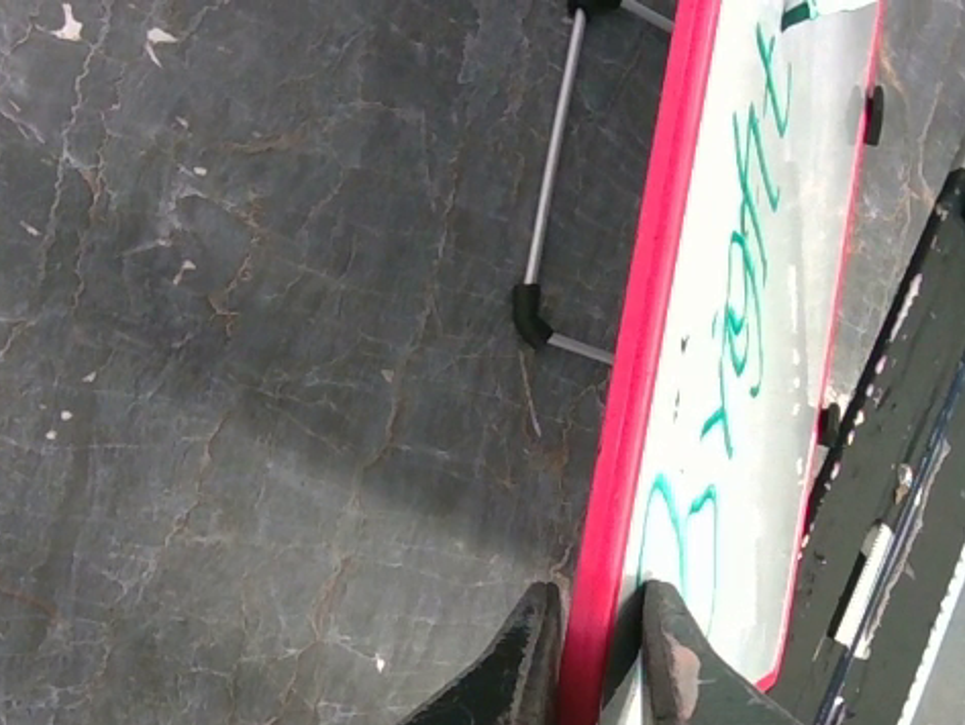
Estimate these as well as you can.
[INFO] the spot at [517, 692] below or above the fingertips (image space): Below.
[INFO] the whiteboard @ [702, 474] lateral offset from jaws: Right 2.0 cm.
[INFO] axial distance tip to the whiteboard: 3.2 cm.
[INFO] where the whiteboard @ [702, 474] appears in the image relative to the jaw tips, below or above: Above.
